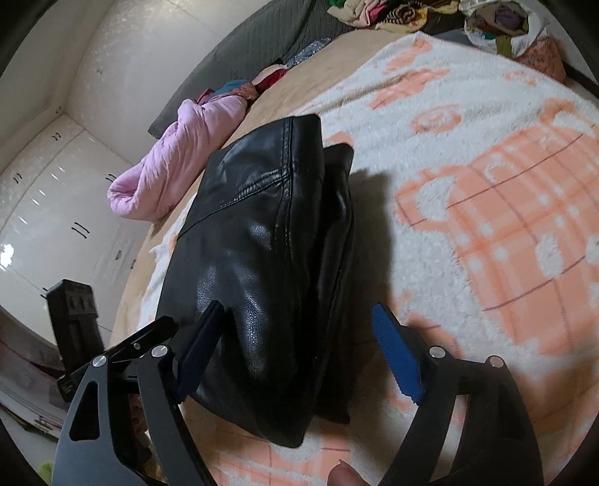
The pink quilt at (180, 161) farther than the blanket at (487, 206) by? Answer: 82.4 cm.
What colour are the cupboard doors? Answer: White
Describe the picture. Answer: A gripper reaches towards a folded black leather-like item on a bed with a patterned blanket, with bedding and clothes behind it and cupboards to the left.
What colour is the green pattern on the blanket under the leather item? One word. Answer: Orange
